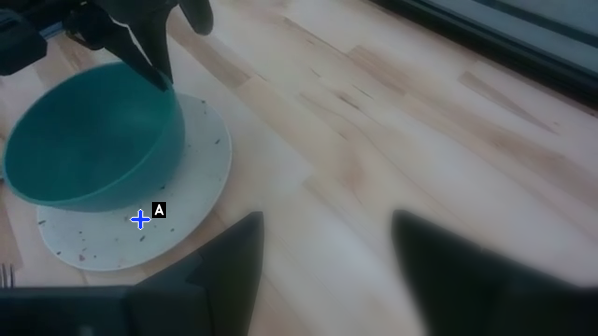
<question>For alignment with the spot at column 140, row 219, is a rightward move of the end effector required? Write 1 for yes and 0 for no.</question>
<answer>0</answer>
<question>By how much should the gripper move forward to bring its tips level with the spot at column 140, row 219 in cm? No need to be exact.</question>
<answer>15 cm</answer>
